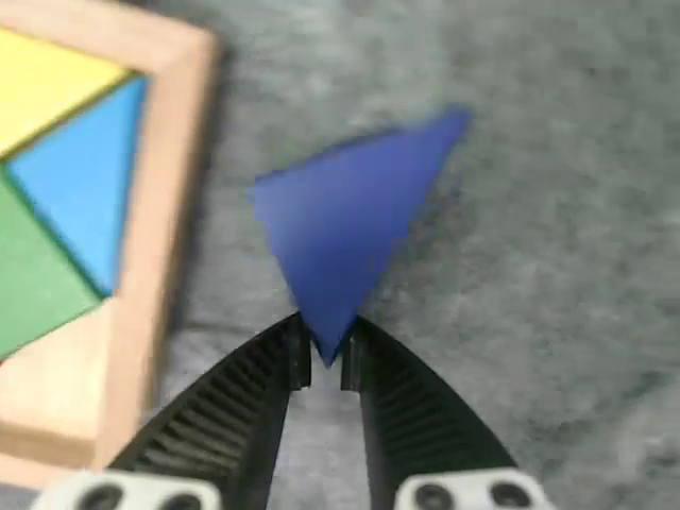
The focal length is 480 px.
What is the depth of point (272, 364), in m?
0.10
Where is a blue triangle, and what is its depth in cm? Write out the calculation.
Location: (336, 211)
Edge pixels: (283, 171), (400, 240)
Apparent span = √((400 − 283)² + (240 − 171)²) = 136 px
Physical span ≈ 3.0 cm
Distance = focal length × physical span / apparent span = 480 × 3.0 / 136 = 10.6 cm
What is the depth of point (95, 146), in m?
0.10
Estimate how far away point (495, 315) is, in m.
0.12
